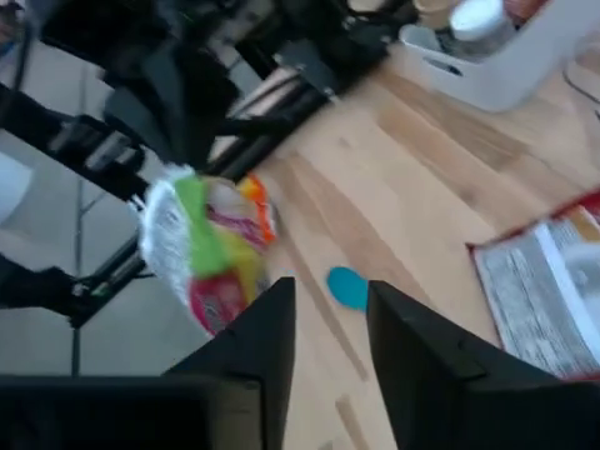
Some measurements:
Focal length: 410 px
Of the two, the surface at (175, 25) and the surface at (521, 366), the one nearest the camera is the surface at (521, 366).
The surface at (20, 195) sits 3.8m from the camera.
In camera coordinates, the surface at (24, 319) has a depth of 2.8m.
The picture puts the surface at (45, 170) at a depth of 4.0m.
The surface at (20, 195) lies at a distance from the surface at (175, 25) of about 4.4m.
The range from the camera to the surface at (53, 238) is 3.1m.
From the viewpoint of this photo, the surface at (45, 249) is 3.1m away.
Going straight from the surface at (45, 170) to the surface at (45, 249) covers 1.3m.
